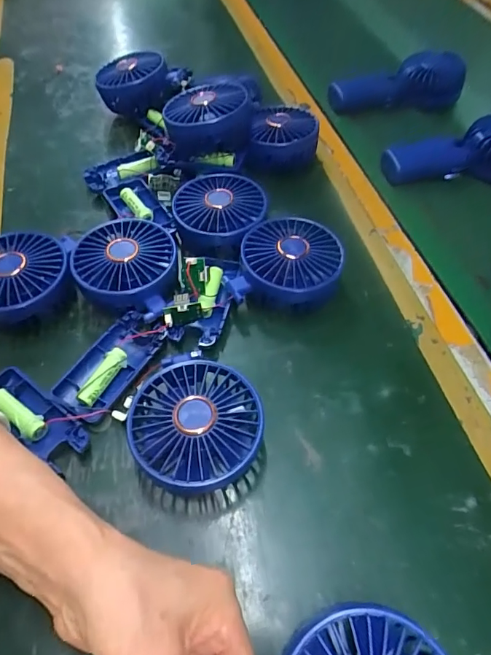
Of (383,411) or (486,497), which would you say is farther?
(383,411)

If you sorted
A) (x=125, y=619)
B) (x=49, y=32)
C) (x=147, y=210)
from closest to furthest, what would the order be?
(x=125, y=619), (x=147, y=210), (x=49, y=32)

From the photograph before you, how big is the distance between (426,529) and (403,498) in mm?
22

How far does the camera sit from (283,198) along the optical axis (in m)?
0.523

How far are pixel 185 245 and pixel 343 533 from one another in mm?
299

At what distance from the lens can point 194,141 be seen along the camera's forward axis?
452 millimetres

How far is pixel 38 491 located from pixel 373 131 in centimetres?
57.9

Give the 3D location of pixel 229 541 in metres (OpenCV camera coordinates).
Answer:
(-0.010, 0.135, 0.283)

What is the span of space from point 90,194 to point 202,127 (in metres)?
0.144

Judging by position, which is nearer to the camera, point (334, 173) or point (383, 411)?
point (383, 411)

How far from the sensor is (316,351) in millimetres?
368

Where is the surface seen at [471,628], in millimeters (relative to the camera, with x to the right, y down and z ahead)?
(130, 173, 257)

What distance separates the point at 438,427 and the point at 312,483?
0.339 ft

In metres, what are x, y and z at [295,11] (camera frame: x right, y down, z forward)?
(0.108, -0.685, 0.971)

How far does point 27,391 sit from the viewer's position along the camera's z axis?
1.099ft

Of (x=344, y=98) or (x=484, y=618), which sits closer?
(x=484, y=618)

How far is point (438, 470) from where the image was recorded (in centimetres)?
30.8

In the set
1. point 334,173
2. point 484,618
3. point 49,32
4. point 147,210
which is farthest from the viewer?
point 49,32

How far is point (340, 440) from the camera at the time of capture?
322mm

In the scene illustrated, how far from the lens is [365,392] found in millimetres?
341

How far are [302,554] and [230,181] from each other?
322 mm

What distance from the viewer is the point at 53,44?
0.700m

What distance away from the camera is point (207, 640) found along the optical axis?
216 mm
